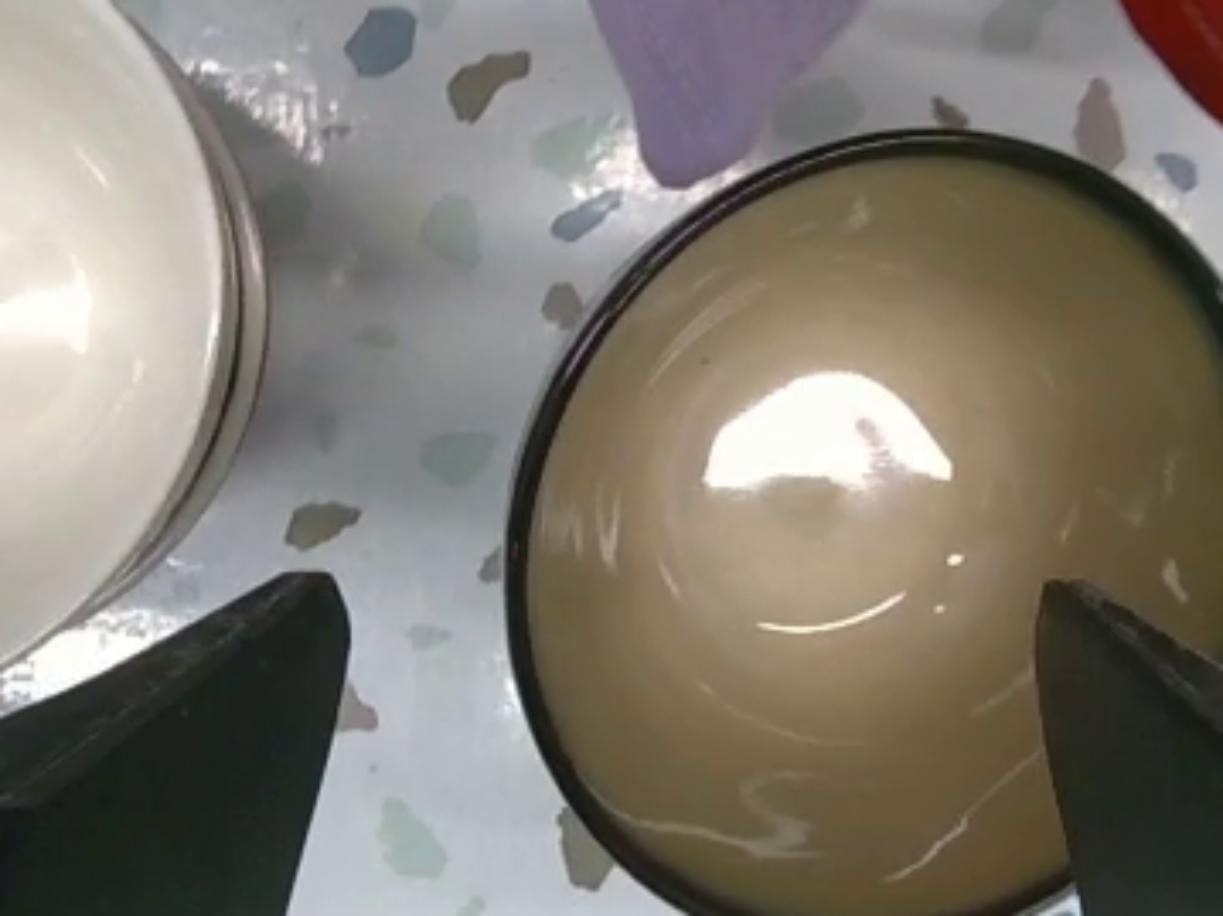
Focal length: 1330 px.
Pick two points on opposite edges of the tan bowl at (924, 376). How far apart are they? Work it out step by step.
True span ≈ 12.1 cm
Opposite edges: (615, 849), (1154, 212)
Span in pixels = sqrt((1154 - 615)^2 + (849 - 212)^2) = 834 px
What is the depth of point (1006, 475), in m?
0.244
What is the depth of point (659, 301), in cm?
19.2
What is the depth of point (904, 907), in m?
0.206
